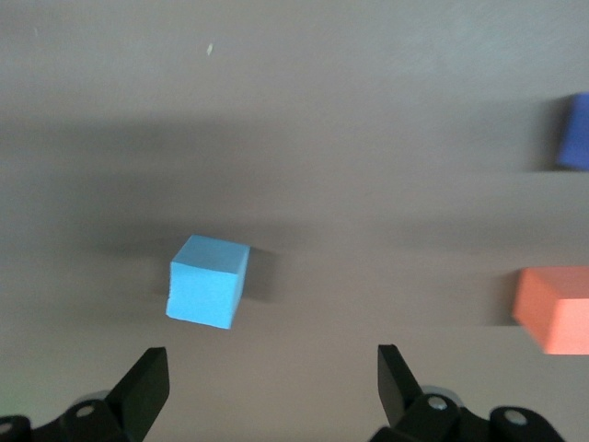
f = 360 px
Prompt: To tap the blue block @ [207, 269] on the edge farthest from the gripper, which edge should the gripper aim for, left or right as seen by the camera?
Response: Left

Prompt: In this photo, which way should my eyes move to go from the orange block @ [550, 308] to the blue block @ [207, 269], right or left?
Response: Left

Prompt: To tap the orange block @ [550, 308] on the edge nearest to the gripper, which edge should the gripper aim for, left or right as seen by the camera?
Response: Left

